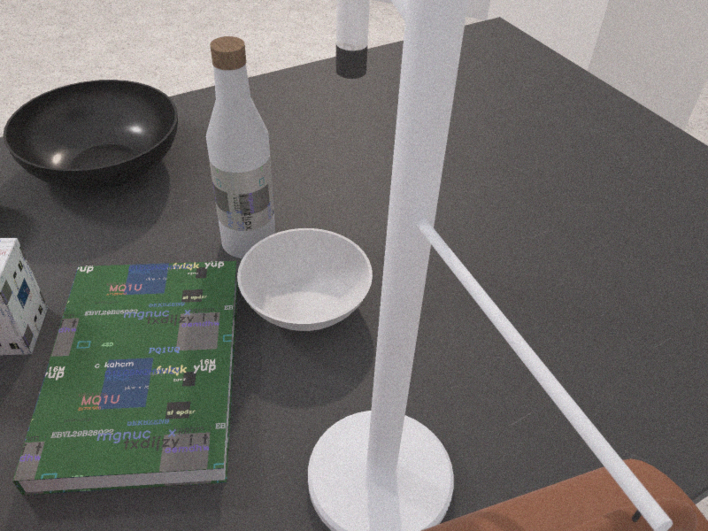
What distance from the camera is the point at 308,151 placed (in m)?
0.862

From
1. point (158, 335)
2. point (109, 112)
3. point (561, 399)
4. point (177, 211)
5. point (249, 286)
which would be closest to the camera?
point (561, 399)

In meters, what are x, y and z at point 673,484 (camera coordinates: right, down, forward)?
(0.121, 0.083, 0.251)

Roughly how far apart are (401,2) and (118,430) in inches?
16.19

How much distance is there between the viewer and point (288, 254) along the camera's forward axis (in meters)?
0.691

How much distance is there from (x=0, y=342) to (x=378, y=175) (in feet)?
1.504

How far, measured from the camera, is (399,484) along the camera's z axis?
1.706 feet

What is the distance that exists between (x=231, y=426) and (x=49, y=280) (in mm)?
270

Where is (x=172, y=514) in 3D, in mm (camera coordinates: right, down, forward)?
(-141, 193, 511)

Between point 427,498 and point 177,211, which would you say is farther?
point 177,211

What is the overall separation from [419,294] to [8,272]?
1.286 ft

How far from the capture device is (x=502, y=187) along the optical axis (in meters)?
0.820

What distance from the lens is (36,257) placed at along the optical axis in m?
0.708

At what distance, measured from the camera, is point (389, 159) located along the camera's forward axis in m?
0.855

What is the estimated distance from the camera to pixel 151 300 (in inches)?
25.06

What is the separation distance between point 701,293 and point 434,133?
533 millimetres

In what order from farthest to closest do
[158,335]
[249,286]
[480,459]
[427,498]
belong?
[249,286] → [158,335] → [480,459] → [427,498]

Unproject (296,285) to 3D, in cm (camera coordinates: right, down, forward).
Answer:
(-6.0, 2.1, 68.4)

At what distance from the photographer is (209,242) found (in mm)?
733

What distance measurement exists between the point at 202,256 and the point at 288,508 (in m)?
0.304

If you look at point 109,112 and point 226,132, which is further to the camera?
point 109,112

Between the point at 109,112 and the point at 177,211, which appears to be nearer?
the point at 177,211

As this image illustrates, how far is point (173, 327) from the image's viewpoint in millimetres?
613
